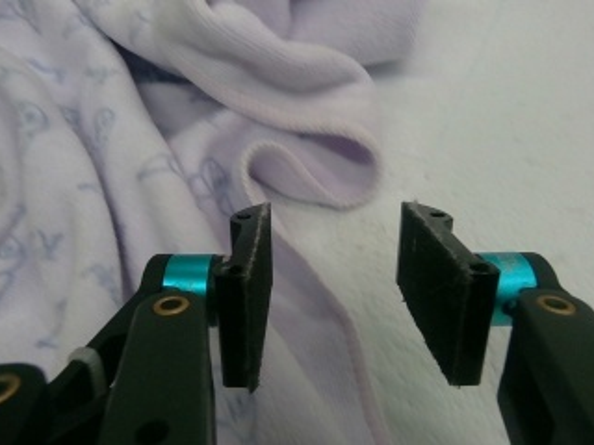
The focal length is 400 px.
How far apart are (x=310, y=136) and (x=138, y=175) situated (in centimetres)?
6.4

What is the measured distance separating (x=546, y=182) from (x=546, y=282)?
0.086m

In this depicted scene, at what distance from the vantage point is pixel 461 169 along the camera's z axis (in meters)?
0.154

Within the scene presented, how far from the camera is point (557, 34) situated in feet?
0.626

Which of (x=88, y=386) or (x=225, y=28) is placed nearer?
(x=88, y=386)

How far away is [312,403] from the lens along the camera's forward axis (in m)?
0.114

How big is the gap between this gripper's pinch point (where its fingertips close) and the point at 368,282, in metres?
0.029

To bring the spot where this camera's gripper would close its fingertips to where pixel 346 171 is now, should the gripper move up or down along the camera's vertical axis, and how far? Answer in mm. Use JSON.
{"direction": "up", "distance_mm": 26}

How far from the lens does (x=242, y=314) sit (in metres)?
0.074

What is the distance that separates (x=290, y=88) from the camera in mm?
153

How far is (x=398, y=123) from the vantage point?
0.173 meters

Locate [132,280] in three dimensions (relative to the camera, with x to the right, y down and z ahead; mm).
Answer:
(-53, 19, 129)

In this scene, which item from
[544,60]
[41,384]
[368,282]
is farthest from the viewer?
[544,60]

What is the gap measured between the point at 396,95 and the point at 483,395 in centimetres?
12.8

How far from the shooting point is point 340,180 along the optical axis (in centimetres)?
15.5

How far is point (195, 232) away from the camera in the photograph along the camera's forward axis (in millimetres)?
126

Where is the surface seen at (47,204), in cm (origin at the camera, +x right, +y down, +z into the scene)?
(-9.0, -0.6, 14.4)

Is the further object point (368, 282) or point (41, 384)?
point (368, 282)

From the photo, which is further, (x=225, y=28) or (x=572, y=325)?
(x=225, y=28)

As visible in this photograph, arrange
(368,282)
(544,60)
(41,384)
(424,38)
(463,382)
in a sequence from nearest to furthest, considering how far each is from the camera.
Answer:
1. (41,384)
2. (463,382)
3. (368,282)
4. (544,60)
5. (424,38)

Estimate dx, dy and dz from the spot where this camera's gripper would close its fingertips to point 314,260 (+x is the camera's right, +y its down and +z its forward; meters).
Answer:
(-0.002, 0.007, 0.029)

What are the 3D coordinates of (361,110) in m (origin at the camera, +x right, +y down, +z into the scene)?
(0.025, -0.044, 0.157)

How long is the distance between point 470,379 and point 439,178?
0.092 m

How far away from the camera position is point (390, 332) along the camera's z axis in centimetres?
12.3

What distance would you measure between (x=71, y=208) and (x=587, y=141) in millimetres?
191

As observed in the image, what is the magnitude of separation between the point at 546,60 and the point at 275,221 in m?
0.145

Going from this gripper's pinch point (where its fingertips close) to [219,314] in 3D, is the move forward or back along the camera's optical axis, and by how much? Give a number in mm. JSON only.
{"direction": "back", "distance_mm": 38}
